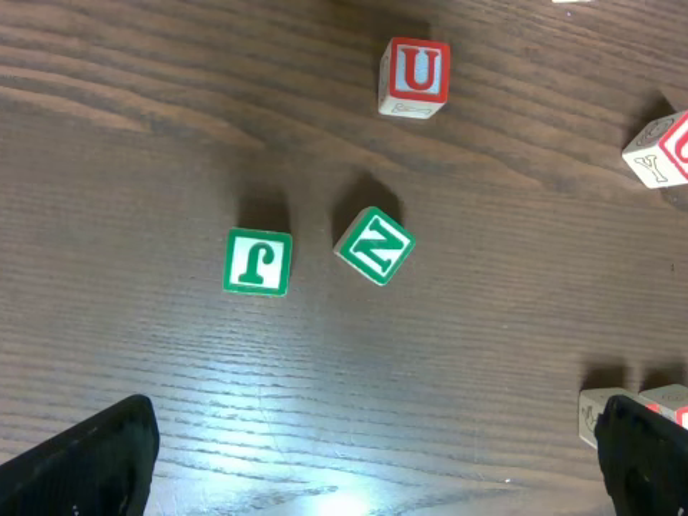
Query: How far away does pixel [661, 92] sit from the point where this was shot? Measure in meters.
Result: 0.273 m
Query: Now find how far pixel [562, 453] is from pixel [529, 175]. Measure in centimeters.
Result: 17.0 cm
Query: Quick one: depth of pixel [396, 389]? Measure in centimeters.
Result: 26.4 cm
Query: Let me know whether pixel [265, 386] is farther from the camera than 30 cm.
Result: No
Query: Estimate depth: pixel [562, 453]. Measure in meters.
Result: 0.276 m
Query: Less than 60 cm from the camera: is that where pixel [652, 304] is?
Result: Yes
